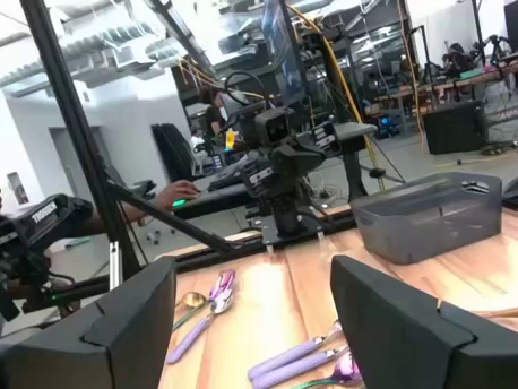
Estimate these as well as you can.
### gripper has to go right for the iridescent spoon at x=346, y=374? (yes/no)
yes

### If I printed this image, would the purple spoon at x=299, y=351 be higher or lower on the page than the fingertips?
The purple spoon at x=299, y=351 is lower in the image.

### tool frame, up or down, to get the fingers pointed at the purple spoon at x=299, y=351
In the gripper's frame, the vertical direction toward the purple spoon at x=299, y=351 is down.

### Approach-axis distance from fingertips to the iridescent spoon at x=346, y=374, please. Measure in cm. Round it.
About 18 centimeters.

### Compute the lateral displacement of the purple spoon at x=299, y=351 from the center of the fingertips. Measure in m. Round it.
Close to 0.07 meters right.

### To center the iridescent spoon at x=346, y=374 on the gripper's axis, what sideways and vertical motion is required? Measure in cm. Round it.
It's 11 centimeters right and 22 centimeters down in the gripper's frame.

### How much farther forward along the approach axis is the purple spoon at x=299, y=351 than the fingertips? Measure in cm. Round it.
Roughly 24 centimeters.

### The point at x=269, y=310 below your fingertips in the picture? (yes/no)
Yes.

